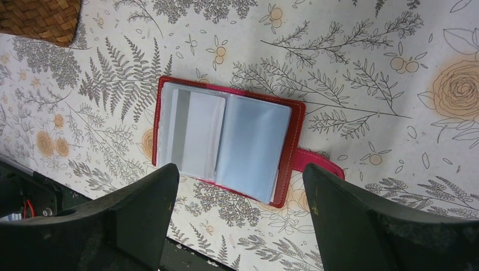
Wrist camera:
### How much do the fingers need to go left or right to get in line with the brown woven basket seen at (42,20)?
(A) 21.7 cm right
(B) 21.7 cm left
(B)

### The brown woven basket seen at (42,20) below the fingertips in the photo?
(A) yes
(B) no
(B)

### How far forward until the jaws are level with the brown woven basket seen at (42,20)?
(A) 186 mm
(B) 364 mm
(A)

